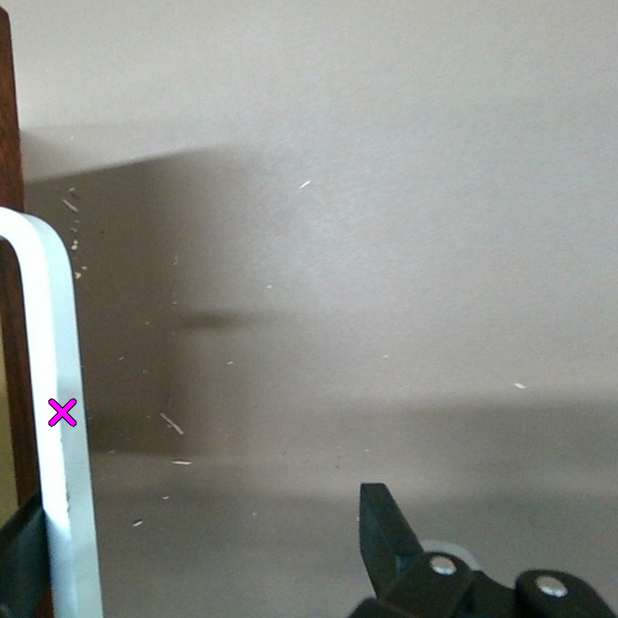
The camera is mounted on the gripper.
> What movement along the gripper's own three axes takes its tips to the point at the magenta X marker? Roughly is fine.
Left by 0.04 m / up by 0.04 m / back by 0.03 m.
